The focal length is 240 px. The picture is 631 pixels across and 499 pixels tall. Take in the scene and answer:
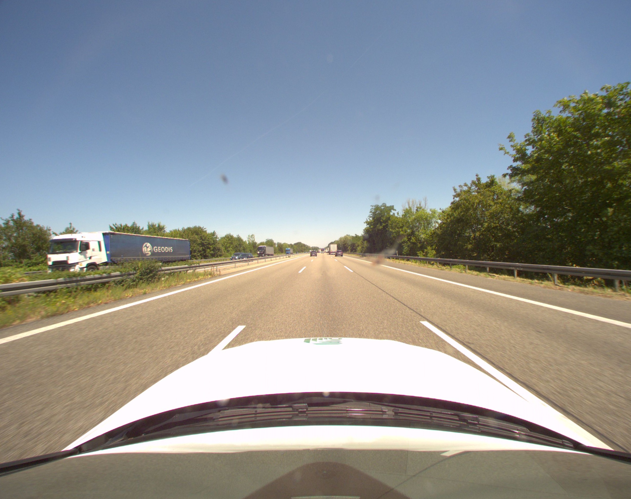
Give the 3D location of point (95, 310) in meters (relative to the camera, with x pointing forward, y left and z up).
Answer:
(6.29, 5.99, -1.64)

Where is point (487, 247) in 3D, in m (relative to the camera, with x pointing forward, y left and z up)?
(20.74, -14.74, 0.04)

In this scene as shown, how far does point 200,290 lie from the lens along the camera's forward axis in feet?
30.3

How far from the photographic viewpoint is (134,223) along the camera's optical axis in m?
38.7

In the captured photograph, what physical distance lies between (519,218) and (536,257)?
14.4 feet

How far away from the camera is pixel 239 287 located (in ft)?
32.4

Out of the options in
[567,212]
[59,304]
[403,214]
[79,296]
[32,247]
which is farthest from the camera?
[403,214]

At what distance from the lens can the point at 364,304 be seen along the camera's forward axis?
650 centimetres

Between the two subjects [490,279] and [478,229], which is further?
[478,229]

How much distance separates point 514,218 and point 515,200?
169cm

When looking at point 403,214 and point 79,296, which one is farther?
point 403,214

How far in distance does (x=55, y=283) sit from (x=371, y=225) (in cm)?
4783

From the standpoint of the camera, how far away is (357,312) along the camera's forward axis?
5.72 m

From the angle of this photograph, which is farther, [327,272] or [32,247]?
[32,247]

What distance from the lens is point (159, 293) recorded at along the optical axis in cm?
874

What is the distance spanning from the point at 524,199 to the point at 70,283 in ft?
77.2

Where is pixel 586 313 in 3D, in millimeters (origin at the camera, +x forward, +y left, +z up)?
(5348, -6037, -1457)

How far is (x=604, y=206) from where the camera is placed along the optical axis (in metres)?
11.2

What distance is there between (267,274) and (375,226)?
128ft

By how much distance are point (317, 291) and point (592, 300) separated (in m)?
8.11

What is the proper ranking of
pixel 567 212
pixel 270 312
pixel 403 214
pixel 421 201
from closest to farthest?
pixel 270 312, pixel 567 212, pixel 403 214, pixel 421 201

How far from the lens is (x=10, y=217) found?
25.6 m

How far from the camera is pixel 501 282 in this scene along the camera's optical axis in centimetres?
1044
